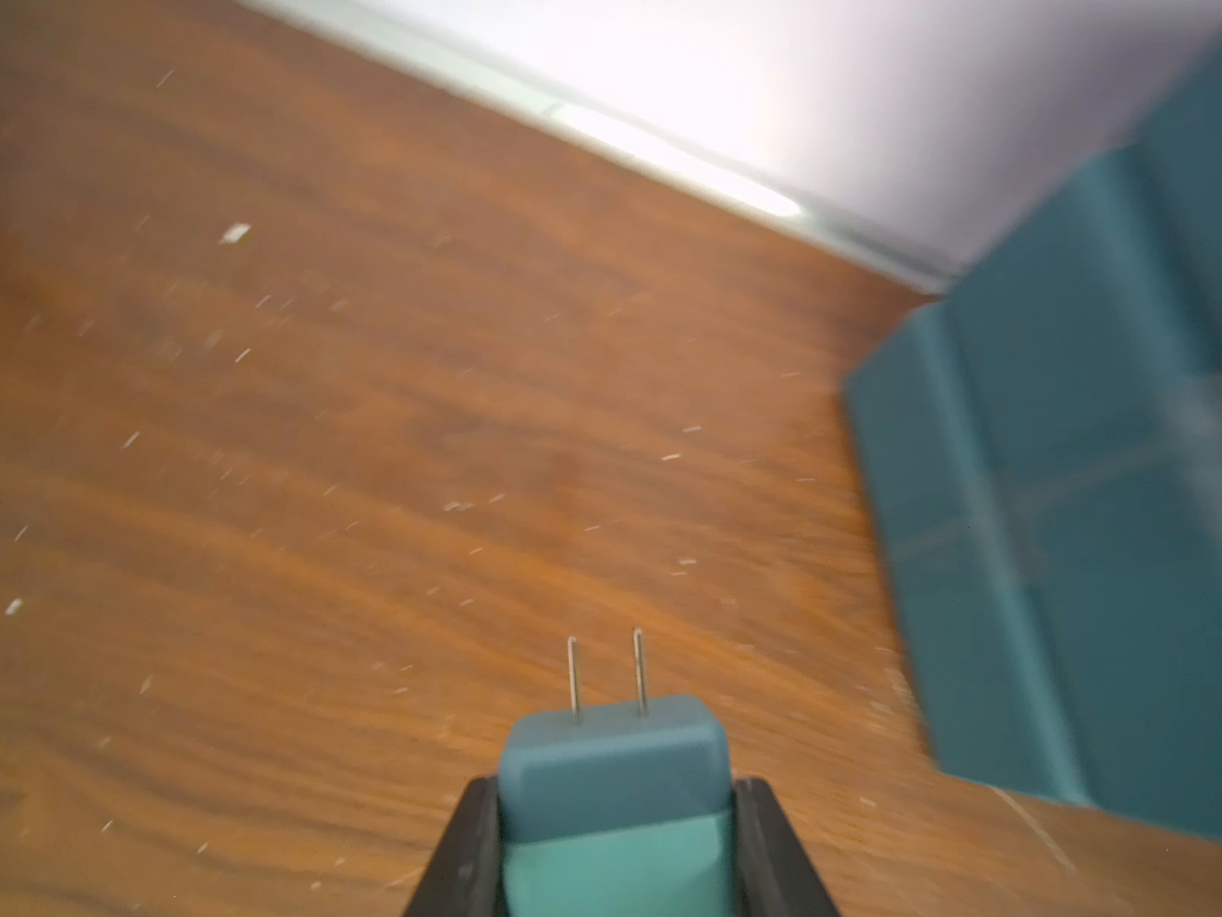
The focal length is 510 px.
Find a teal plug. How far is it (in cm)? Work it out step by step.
Pixel: (618, 775)
Edge pixels: (499, 774), (730, 772)
Span in the image = √((730 − 499)² + (774 − 772)²) = 231 px
Actual span ≈ 3.6 cm
Distance from the camera = focal length × actual span / span in the image = 510 × 3.6 / 231 = 7.9 cm
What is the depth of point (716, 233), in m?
0.317
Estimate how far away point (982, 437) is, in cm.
21.6
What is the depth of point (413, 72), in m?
0.300
